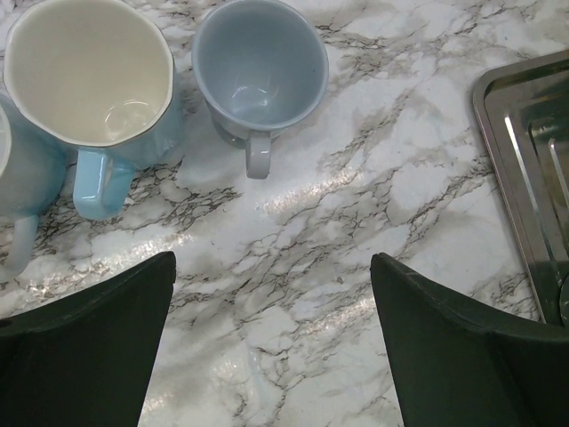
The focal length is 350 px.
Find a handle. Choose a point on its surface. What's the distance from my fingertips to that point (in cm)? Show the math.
Where the fingertips would meet: at (271, 261), depth ≈ 14.9 cm
Handle: at (103, 177), depth ≈ 18.9 cm
Forward = object depth − fingertip depth = 18.9 − 14.9 = 4.0 cm
Right of the fingertips ≈ -9.4 cm
Down from the fingertips ≈ -4.1 cm
Total distance = √(forward² + right² + down²) = √(4.0² + (-9.4)² + (-4.1)²) = 11.0 cm
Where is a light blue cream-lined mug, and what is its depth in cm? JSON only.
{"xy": [90, 71], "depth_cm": 21.7}
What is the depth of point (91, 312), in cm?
8.7
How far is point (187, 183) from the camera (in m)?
0.29
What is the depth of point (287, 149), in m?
0.32
